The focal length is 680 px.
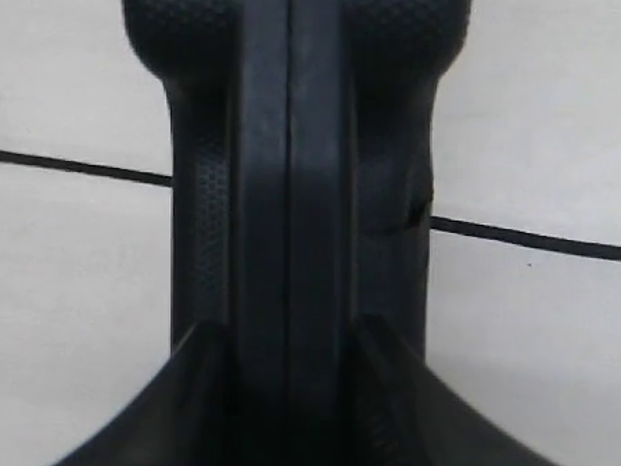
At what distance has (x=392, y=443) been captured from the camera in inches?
3.37

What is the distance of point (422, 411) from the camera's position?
0.280ft

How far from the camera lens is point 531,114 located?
324 mm

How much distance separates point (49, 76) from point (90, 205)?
0.074 meters

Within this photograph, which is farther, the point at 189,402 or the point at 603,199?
the point at 603,199

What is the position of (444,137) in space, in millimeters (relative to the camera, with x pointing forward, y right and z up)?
(329, 63, 45)

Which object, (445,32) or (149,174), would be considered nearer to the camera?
(445,32)

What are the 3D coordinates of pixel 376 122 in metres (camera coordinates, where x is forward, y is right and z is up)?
(0.130, 0.012, 0.021)

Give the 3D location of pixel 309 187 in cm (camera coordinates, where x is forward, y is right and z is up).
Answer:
(10.6, 0.0, 0.7)

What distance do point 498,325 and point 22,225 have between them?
0.245 meters

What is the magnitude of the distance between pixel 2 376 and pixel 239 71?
1.006 ft

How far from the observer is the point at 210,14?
0.359 feet

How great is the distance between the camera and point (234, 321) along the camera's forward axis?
107 mm

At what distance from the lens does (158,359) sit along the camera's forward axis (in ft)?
1.127

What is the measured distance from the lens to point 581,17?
1.061ft

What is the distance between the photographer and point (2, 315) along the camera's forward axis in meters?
0.356

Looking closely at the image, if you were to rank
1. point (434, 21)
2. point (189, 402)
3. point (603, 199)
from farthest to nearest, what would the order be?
point (603, 199) > point (434, 21) > point (189, 402)

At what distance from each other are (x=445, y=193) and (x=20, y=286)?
0.224 meters

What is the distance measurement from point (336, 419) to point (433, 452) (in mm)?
33

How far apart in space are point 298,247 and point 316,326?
0.012 metres

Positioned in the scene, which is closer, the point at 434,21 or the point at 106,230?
the point at 434,21

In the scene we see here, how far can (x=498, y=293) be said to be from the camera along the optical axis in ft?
1.060

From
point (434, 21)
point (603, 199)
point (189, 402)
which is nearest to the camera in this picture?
point (189, 402)
